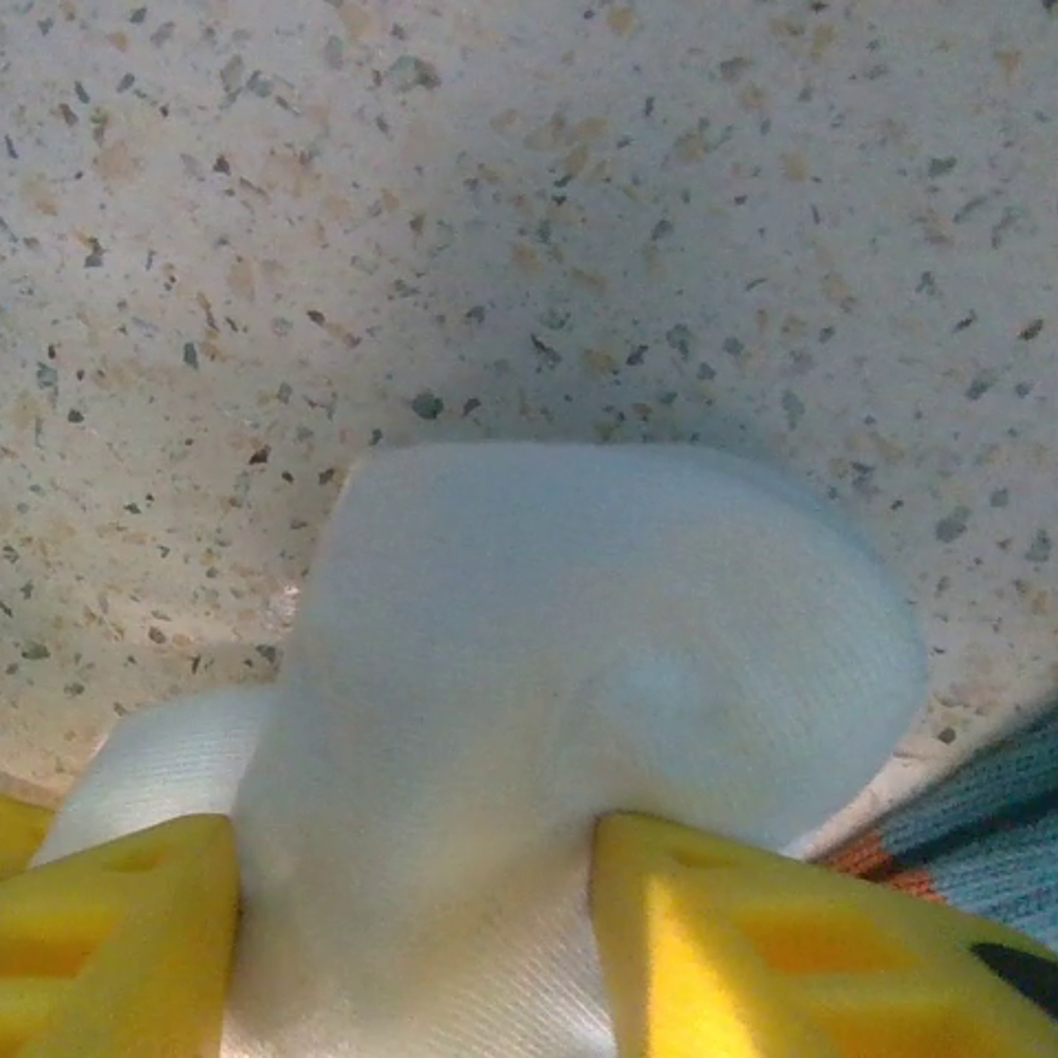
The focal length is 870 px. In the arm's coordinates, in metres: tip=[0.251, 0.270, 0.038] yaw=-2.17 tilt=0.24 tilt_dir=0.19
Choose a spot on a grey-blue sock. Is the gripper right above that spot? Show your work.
Grey-blue sock: pixel (1017, 818)
Where the gripper would land: (415, 858)
Error right in the picture ~ 0.070 m
Error up in the picture ~ -0.004 m
Picture right, in the arm's axes = (cos(yaw), sin(yaw)) = (cos(-2.17), sin(-2.17)) = (-0.564, -0.826)
Picture up, in the arm's axes = (-sin(yaw), cos(yaw)) = (0.826, -0.564)
Move = error right * picture right + error up * picture up = 0.070 * (-0.564, -0.826) + (-0.004) * (0.826, -0.564) = (-0.043, -0.056) m
Target = tip + move = (0.251, 0.270) + (-0.043, -0.056) = (0.208, 0.214) m
Distance to move = sqrt((-0.043)**2 + (-0.056)**2) = 0.071 m
Lined up (within 0.02 m)? 0.071 >= 0.02, so no
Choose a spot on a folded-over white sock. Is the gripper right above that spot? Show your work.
Folded-over white sock: pixel (576, 640)
Where the gripper would land: (415, 858)
Error right in the picture ~ 0.017 m
Error up in the picture ~ 0.023 m
Picture right, in the arm's axes = (cos(yaw), sin(yaw)) = (cos(-2.17), sin(-2.17)) = (-0.564, -0.826)
Picture up, in the arm's axes = (-sin(yaw), cos(yaw)) = (0.826, -0.564)
Move = error right * picture right + error up * picture up = 0.017 * (-0.564, -0.826) + 0.023 * (0.826, -0.564) = (0.009, -0.027) m
Target = tip + move = (0.251, 0.270) + (0.009, -0.027) = (0.260, 0.243) m
Distance to move = sqrt(0.009**2 + (-0.027)**2) = 0.028 m
Lined up (within 0.02 m)? 0.028 >= 0.02, so no
